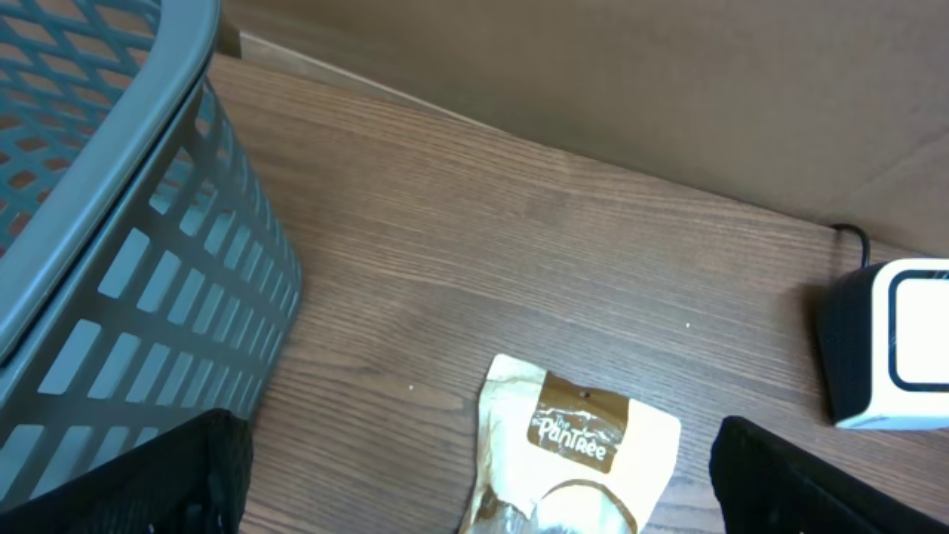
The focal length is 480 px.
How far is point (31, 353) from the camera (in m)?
0.13
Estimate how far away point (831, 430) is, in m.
0.39
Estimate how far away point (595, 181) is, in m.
0.47
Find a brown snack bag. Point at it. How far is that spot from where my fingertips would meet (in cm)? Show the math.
Where the fingertips would meet: pixel (471, 438), depth ≈ 9.5 cm
Brown snack bag: pixel (579, 445), depth ≈ 35.7 cm
Forward = object depth - fingertip depth = 35.7 - 9.5 = 26.2 cm
Right of the fingertips ≈ 7.7 cm
Down from the fingertips ≈ 9.8 cm
Straight-line distance = sqrt(forward^2 + right^2 + down^2) = sqrt(26.2^2 + 7.7^2 + 9.8^2) = 29.0 cm
